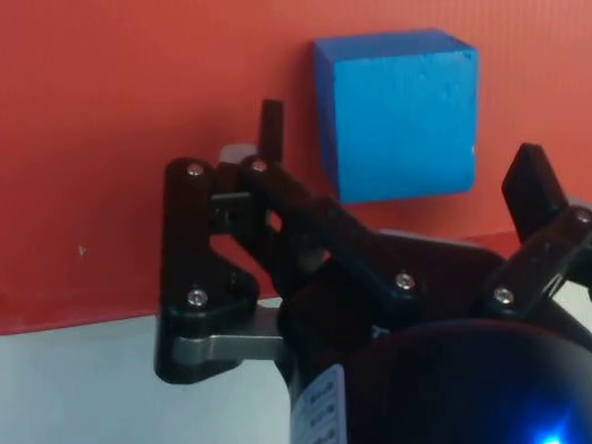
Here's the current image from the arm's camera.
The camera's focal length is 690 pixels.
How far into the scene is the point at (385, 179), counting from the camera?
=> 24.5 centimetres.
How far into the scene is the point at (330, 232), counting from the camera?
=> 15.8 centimetres.
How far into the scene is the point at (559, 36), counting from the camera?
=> 27.8 centimetres.
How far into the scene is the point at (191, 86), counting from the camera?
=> 27.3 centimetres.
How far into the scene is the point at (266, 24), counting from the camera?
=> 26.6 centimetres.
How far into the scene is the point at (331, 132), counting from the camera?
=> 24.8 centimetres.
